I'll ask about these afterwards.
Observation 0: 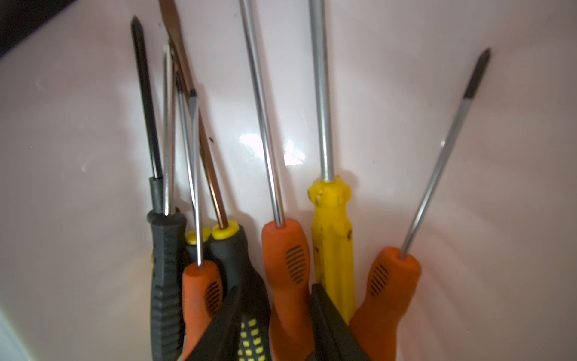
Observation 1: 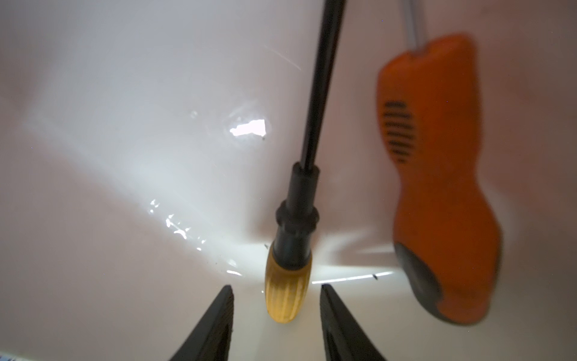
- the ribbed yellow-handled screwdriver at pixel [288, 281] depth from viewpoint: 96 mm.
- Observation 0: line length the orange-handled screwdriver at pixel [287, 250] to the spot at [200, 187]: 51 mm.
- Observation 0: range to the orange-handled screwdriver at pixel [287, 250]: 92 mm.
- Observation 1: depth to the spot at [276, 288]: 99 mm.
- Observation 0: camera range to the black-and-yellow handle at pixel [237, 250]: 100 mm.
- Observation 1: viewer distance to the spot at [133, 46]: 63 mm.
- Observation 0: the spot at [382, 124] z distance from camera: 83 mm.
